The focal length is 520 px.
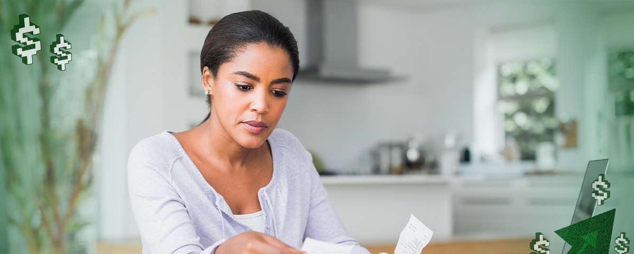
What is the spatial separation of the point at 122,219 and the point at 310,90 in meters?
2.37

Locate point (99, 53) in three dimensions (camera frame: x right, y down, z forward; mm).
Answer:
(-914, -308, 2193)

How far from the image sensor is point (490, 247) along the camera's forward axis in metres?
3.02

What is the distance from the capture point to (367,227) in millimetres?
3268

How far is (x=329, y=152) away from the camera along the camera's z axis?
198 inches

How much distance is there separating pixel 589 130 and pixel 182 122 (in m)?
3.44

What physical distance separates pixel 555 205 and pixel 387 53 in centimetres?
250

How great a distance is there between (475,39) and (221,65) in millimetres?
4773

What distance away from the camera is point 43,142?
6.02ft

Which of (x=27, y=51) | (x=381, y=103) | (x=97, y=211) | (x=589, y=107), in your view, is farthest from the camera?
(x=381, y=103)

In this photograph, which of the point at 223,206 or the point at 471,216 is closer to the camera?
the point at 223,206

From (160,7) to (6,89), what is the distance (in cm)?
152

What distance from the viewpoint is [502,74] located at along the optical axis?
5312mm

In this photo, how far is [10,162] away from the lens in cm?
171

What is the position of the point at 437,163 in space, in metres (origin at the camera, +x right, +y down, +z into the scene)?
(1.27, 0.38, 5.49)

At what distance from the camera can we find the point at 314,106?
4898 mm

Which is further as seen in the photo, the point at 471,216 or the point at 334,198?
the point at 471,216

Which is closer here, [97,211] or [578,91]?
[97,211]

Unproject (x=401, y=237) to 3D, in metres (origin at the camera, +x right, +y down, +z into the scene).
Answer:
(0.12, 0.16, 0.77)

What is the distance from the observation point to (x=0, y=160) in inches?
62.3

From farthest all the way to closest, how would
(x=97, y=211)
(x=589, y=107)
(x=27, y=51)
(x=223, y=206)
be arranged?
1. (x=589, y=107)
2. (x=97, y=211)
3. (x=223, y=206)
4. (x=27, y=51)

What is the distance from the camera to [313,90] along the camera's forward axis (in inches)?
193

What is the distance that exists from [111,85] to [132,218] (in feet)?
2.50
